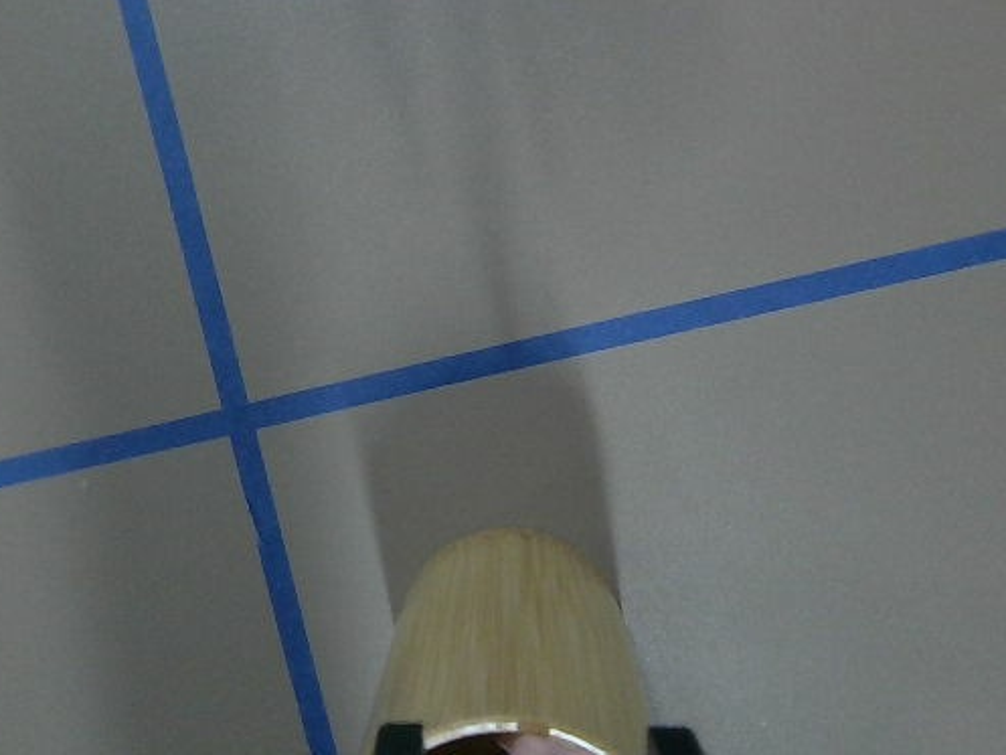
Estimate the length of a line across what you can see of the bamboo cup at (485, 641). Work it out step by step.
Real size ≈ 7.2 cm
Edges: (393, 641), (628, 641)
Size in the image = 628 - 393 = 235 px
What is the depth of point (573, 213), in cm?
32.7
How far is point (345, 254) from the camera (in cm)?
33.3
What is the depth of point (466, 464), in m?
0.336
